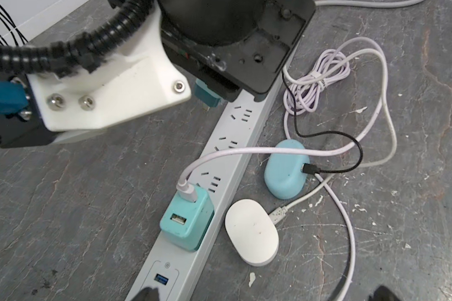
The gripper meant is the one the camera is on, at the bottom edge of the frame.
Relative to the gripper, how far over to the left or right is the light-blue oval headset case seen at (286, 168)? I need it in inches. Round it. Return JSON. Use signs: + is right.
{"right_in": 1}
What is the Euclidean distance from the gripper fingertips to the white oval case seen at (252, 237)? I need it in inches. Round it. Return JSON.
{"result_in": 7}
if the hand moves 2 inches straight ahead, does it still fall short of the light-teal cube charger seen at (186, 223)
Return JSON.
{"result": true}
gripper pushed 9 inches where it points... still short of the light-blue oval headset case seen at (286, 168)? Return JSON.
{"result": false}
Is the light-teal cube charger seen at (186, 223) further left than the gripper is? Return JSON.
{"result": true}
